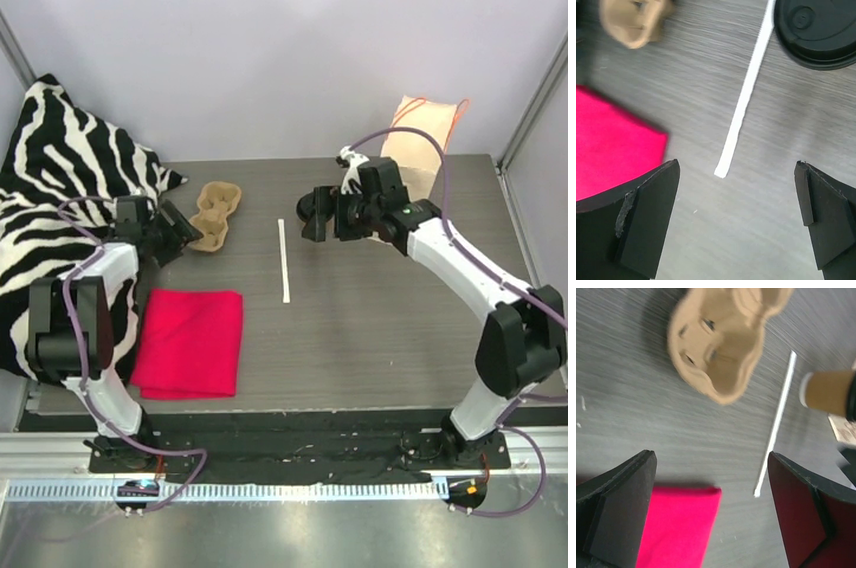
Q1. Can you confirm the black lid located at x=834, y=26 lies to the right of the end effector?
A1. yes

Q2. Along the gripper's pointing direction, how far is the fingertip plane from the black lid located at x=834, y=26, in inches? Round it. Just the number.
A2. 3

